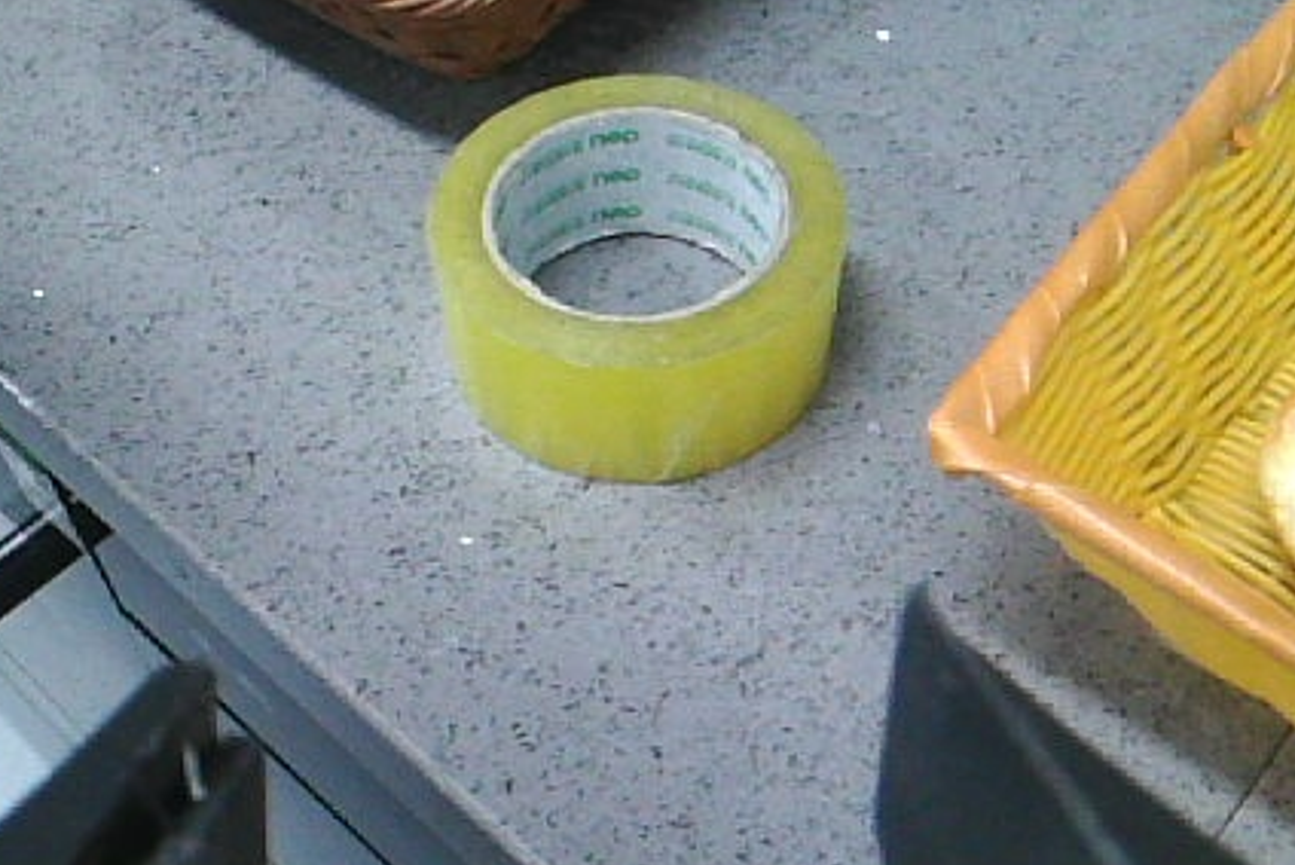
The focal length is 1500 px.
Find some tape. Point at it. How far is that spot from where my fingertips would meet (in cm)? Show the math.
Where the fingertips would meet: at (569, 762), depth ≈ 11.7 cm
Tape: at (633, 398), depth ≈ 37.0 cm
Forward = object depth − fingertip depth = 37.0 − 11.7 = 25.3 cm
Right of the fingertips ≈ 2.2 cm
Down from the fingertips ≈ -2.0 cm
Total distance = √(forward² + right² + down²) = √(25.3² + 2.2² + (-2.0)²) = 25.5 cm
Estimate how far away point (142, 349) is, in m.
0.437
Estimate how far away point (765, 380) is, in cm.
37.9
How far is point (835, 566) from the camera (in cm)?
37.6
